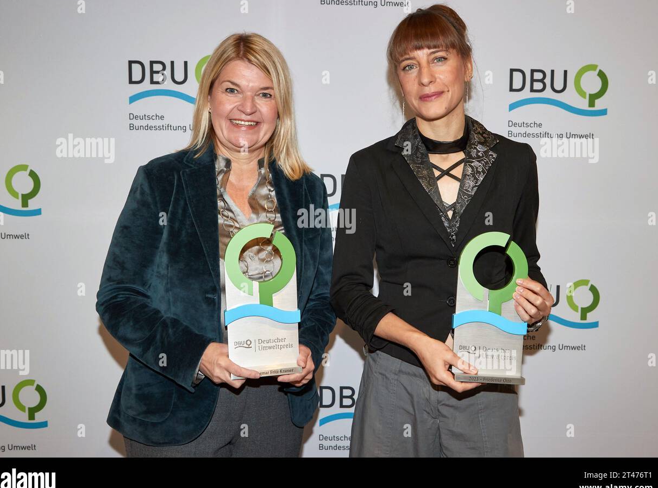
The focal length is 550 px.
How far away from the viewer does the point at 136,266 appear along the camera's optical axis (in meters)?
1.35

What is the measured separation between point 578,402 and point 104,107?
2.37 meters

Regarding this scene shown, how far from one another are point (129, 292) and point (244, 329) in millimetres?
317

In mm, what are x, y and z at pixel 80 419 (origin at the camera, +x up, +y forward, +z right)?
(-750, 2340, -1065)

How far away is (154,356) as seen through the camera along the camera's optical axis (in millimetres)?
1309

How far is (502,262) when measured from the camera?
140cm

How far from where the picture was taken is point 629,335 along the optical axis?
237 cm

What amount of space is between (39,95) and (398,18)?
1.50 meters

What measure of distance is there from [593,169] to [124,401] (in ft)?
6.60

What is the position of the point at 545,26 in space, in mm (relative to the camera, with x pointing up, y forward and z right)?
(895, 2261, 892)

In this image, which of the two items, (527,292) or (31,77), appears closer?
(527,292)

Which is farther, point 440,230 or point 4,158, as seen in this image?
point 4,158

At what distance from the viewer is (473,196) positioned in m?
1.37

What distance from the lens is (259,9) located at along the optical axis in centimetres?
221

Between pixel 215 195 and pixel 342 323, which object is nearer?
pixel 215 195

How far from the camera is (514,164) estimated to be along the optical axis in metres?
1.43

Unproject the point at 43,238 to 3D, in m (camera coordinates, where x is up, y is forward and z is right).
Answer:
(0.02, 2.27, -1.19)

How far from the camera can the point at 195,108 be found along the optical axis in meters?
1.47

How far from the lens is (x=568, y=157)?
232cm

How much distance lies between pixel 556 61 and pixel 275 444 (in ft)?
6.20

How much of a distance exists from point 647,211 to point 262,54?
1.81m
